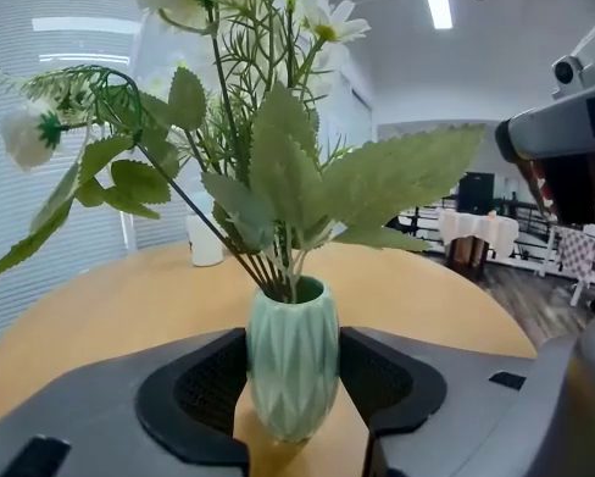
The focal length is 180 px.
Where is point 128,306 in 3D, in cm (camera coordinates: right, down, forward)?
(-28.9, 11.9, 23.5)

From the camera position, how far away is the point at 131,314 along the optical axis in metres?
0.219

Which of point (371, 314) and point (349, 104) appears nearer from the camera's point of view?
point (371, 314)

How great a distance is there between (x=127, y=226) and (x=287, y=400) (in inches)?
34.21

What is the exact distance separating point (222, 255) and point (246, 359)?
1.331 ft

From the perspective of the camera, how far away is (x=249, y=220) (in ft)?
0.261

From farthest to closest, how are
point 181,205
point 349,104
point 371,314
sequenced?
1. point 349,104
2. point 181,205
3. point 371,314

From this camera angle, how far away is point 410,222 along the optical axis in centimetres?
280.5

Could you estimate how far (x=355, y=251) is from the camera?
547 mm

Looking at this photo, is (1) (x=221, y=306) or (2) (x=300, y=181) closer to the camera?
(2) (x=300, y=181)

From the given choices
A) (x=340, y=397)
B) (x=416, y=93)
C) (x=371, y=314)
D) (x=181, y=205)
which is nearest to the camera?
(x=340, y=397)

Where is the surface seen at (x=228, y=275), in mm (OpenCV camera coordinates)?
(-152, 81, 386)

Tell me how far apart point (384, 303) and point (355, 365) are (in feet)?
0.734

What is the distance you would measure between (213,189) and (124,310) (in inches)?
12.84

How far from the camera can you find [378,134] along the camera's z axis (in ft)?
9.544

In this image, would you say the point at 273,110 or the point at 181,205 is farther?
the point at 181,205

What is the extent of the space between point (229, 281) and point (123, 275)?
300 mm

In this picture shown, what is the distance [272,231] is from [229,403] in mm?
102

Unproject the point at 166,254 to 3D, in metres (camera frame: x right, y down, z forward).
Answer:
(-0.422, 0.052, 0.514)

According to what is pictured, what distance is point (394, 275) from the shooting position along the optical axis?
0.382 metres

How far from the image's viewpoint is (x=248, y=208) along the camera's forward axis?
3.08 inches

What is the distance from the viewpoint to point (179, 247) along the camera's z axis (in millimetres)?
599

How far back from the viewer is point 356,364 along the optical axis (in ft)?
0.290
